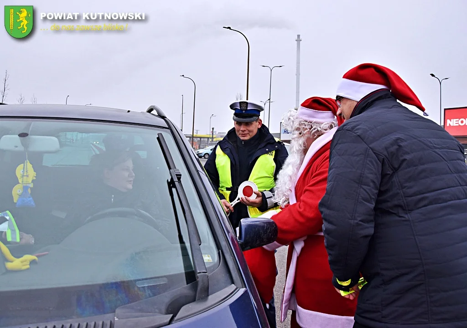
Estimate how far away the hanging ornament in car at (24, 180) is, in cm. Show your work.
Edge pixels: (26, 155), (24, 207)
True size ≈ 20.6 cm
Apparent size = √((26 - 24)² + (207 - 155)²) = 52 px
Focal length ≈ 430 px
Distance = focal length × true size / apparent size = 430 × 20.6 / 52 = 170.3 cm
